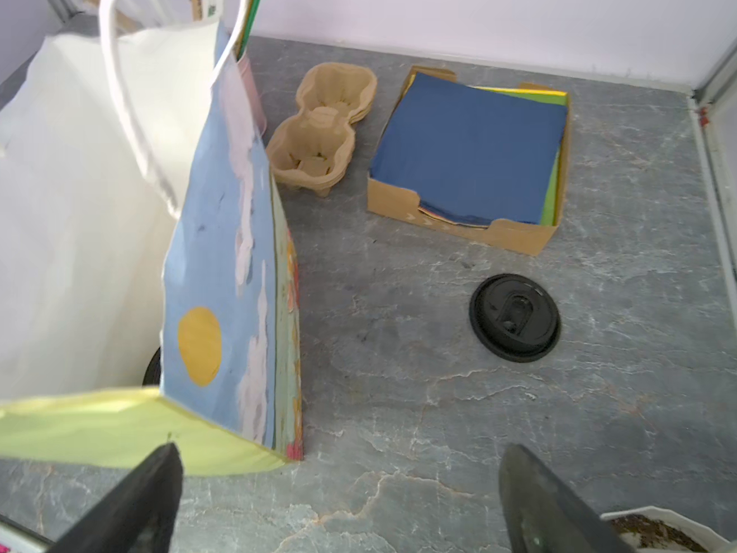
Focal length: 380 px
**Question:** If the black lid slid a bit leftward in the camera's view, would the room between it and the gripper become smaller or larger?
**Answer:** smaller

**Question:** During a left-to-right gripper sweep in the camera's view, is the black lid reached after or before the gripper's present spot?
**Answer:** after

